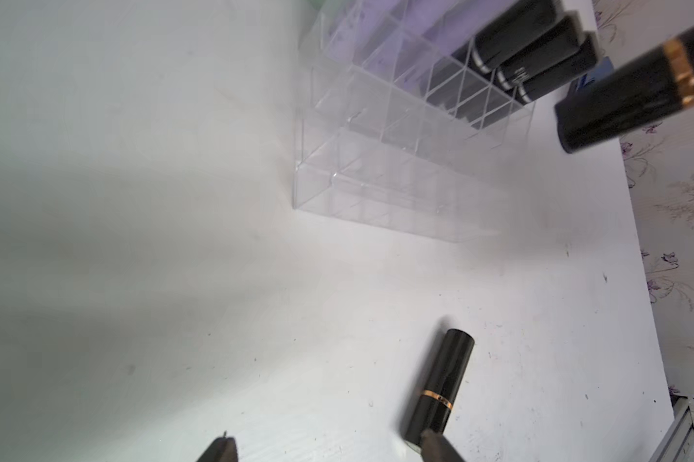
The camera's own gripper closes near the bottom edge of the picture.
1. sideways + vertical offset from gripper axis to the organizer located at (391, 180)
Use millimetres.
40 mm right and 37 mm up
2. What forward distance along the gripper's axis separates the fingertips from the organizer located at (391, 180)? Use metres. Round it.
about 0.16 m
